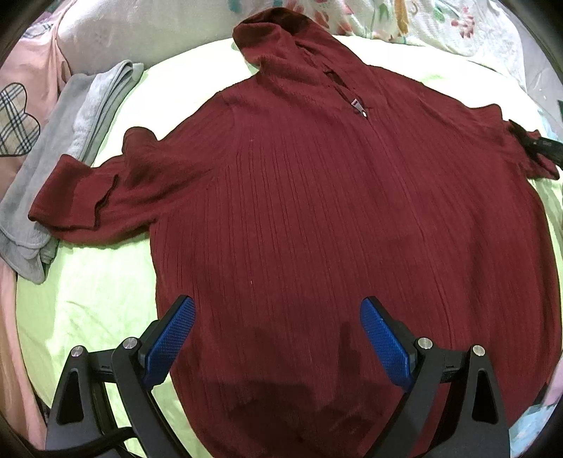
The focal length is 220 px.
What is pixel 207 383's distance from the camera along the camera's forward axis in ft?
0.40

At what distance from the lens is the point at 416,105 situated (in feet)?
0.71

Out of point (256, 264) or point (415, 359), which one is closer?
point (415, 359)

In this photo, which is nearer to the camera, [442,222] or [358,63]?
[442,222]

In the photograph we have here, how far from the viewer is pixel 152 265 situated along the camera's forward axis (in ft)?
0.56

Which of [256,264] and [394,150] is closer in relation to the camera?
[256,264]

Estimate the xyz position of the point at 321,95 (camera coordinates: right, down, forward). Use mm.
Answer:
(55, -172, 224)

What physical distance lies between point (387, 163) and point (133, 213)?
0.873ft

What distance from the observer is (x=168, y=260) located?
157mm

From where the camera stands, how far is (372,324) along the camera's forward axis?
0.300 ft

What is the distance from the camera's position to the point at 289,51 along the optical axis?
25.6 cm

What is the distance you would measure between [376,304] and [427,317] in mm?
71

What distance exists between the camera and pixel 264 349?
128 millimetres

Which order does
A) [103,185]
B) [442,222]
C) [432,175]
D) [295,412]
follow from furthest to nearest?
[103,185]
[432,175]
[442,222]
[295,412]

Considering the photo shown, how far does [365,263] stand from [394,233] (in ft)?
0.12

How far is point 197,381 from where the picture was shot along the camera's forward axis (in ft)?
0.40

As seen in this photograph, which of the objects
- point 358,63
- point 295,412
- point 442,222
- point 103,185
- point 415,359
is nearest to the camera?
point 415,359

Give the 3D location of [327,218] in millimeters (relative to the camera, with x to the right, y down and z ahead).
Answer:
(39, -13, 165)

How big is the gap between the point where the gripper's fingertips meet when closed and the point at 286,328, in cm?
2.8

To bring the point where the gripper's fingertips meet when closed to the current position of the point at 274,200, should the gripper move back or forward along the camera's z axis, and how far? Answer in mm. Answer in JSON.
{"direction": "forward", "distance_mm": 46}

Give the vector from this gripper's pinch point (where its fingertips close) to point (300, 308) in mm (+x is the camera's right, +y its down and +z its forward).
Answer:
(16, 15, 8)

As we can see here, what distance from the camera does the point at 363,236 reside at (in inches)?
6.10

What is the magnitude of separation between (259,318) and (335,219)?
93 millimetres

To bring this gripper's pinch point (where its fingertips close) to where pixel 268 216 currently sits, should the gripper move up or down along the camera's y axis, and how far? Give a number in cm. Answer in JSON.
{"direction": "up", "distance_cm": 4.9}

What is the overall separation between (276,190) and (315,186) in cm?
3.3

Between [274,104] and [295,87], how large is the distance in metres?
0.04

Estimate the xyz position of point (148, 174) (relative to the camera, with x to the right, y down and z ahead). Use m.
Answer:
(-0.135, -0.063, 0.192)
